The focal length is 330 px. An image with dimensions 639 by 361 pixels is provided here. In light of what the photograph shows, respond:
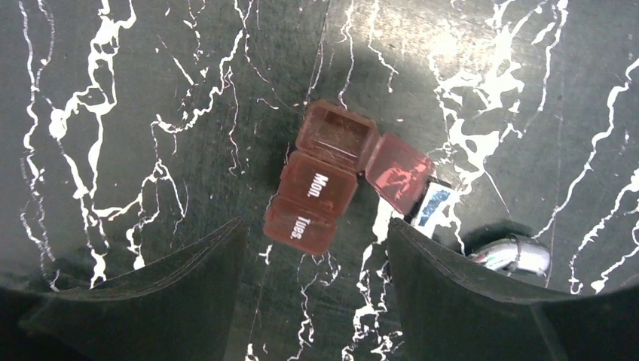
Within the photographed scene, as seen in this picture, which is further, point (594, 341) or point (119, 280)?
point (119, 280)

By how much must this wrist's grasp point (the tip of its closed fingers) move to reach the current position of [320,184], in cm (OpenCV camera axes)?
(0.2, -1.9, 3.0)

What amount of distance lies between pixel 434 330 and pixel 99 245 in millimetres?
250

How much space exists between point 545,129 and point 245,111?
0.554 feet

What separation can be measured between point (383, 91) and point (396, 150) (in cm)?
3.7

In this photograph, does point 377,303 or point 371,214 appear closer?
point 371,214

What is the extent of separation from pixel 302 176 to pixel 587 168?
0.160 metres

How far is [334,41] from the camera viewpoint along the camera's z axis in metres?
0.174

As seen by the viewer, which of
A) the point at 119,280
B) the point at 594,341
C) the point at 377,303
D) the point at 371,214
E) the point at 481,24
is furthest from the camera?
the point at 377,303

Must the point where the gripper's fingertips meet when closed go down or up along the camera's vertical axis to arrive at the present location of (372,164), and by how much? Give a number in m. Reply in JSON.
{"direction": "up", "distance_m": 0.029}

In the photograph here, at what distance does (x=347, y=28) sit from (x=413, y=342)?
0.150 m

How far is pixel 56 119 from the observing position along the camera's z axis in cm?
21.0

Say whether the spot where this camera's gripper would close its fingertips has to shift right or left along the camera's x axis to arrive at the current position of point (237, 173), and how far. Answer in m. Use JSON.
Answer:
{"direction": "left", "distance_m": 0.050}

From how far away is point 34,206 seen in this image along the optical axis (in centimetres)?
23.6

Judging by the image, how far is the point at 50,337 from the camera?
4.6cm

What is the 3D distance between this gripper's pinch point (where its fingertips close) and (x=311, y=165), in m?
0.039

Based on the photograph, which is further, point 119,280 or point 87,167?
point 87,167

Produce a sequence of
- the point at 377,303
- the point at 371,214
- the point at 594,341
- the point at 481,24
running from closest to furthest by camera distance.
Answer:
the point at 594,341 < the point at 481,24 < the point at 371,214 < the point at 377,303

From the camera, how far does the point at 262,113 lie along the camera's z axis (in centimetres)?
19.3

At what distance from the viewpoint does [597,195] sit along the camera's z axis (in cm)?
18.6

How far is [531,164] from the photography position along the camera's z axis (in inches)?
7.26

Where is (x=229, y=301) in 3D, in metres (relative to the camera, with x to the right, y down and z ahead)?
(-0.034, 0.044, 0.121)

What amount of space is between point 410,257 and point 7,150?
0.274 m

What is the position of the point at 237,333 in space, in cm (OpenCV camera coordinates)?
(-6.5, 11.8, 25.6)

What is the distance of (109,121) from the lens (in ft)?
0.675

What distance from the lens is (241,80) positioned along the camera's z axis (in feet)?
0.614

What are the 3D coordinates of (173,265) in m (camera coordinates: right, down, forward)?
(-0.040, 0.023, 0.089)
